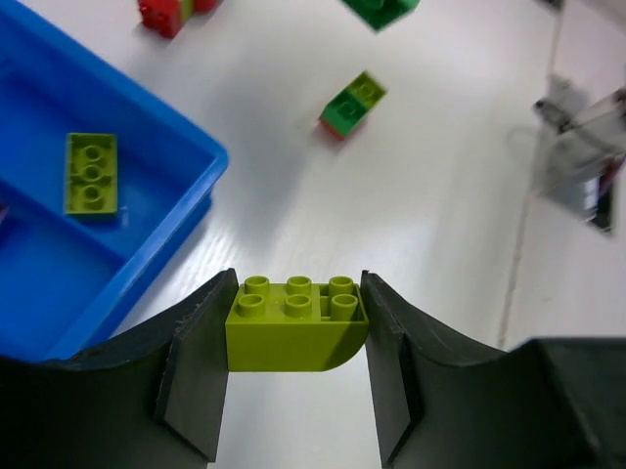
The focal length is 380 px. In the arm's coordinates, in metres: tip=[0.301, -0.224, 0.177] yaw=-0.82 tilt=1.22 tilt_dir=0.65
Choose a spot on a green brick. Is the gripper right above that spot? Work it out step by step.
Green brick: at (298, 324)
Where the gripper would land: (299, 282)
Gap right in the image ~ -0.005 m
Gap up in the image ~ -0.019 m
Image right, in the arm's axes = (cos(yaw), sin(yaw)) = (cos(-0.82), sin(-0.82)) = (0.682, -0.731)
Image up, in the arm's axes = (-sin(yaw), cos(yaw)) = (0.731, 0.682)
Move = gap right * image right + gap up * image up = -0.005 * (0.682, -0.731) + (-0.019) * (0.731, 0.682) = (-0.017, -0.009) m
Target = tip + move = (0.301, -0.224) + (-0.017, -0.009) = (0.284, -0.233) m
Distance to move = sqrt((-0.017)**2 + (-0.009)**2) = 0.019 m
Lined up (within 0.02 m)? 0.019 < 0.02, so yes
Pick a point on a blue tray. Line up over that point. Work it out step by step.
Blue tray: at (74, 276)
Where the gripper would land: (299, 282)
Gap right in the image ~ -0.129 m
Gap up in the image ~ 0.034 m
Image right, in the arm's axes = (cos(yaw), sin(yaw)) = (cos(-0.82), sin(-0.82)) = (0.682, -0.731)
Image up, in the arm's axes = (-sin(yaw), cos(yaw)) = (0.731, 0.682)
Move = gap right * image right + gap up * image up = -0.129 * (0.682, -0.731) + 0.034 * (0.731, 0.682) = (-0.063, 0.117) m
Target = tip + move = (0.301, -0.224) + (-0.063, 0.117) = (0.238, -0.107) m
Distance to move = sqrt((-0.063)**2 + 0.117**2) = 0.133 m
Lined up before moving (within 0.02 m)? 0.133 >= 0.02, so no
